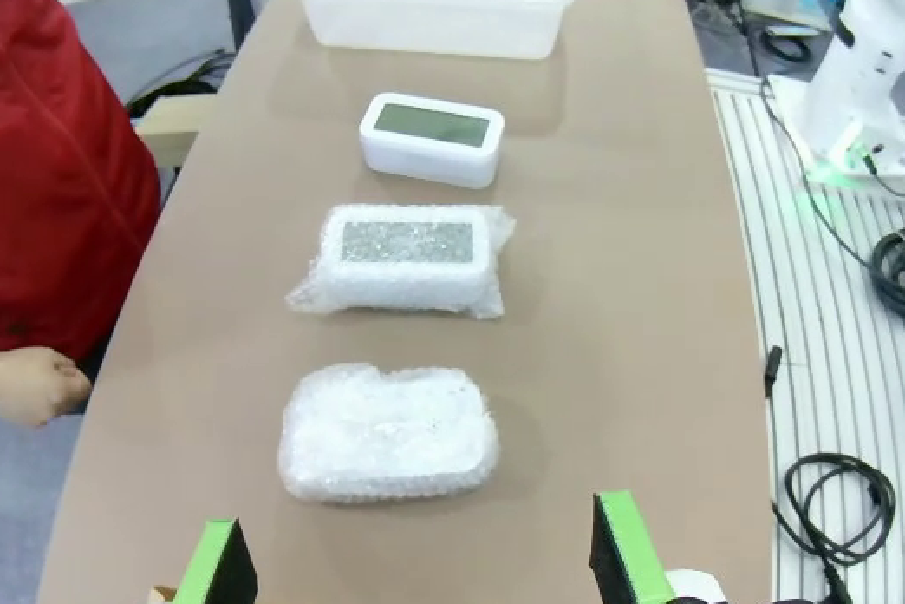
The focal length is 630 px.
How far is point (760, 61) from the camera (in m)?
2.06
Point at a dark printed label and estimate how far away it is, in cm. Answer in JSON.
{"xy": [408, 242], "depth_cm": 51.6}
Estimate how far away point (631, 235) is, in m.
0.58
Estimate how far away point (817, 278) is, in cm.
70.2
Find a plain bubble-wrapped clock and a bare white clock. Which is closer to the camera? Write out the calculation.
Plain bubble-wrapped clock: at (387, 433), depth ≈ 43.5 cm
Bare white clock: at (434, 137), depth ≈ 58.3 cm
Comparison: 43.5 < 58.3
Answer: plain bubble-wrapped clock
